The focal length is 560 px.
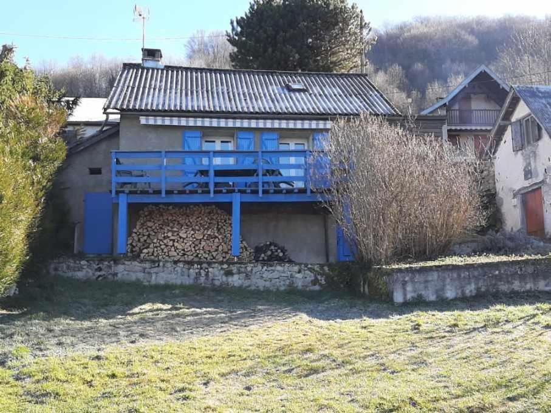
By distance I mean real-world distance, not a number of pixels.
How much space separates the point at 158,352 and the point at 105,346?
0.84 m

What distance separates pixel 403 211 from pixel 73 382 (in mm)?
7804

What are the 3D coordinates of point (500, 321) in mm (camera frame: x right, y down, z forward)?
(3518, 1802, 8727)

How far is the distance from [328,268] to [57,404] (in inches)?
309

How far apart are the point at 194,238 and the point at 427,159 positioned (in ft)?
19.5

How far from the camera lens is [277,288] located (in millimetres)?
12430

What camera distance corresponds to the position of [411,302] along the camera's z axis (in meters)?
10.6

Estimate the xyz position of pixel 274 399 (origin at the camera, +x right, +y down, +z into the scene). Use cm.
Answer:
(-1, 201, 581)

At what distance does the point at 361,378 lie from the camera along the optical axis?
6352 mm

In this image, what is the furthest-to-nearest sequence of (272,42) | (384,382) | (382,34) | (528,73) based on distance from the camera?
1. (382,34)
2. (528,73)
3. (272,42)
4. (384,382)

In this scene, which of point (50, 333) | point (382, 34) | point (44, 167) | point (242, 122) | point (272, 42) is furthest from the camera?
point (382, 34)

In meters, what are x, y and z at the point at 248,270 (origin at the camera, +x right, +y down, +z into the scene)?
(-0.60, 1.43, 12.45)

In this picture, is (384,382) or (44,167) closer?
(384,382)

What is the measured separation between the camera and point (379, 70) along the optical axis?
56781 mm

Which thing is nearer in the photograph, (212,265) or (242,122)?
(212,265)

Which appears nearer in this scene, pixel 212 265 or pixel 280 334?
pixel 280 334

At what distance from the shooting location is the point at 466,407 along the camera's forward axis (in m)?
5.46

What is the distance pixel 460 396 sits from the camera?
573 cm

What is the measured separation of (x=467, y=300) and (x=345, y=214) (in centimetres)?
315

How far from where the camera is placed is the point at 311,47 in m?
27.7

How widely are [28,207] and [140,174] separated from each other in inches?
209

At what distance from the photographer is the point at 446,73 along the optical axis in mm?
60469

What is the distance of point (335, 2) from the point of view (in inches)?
1117
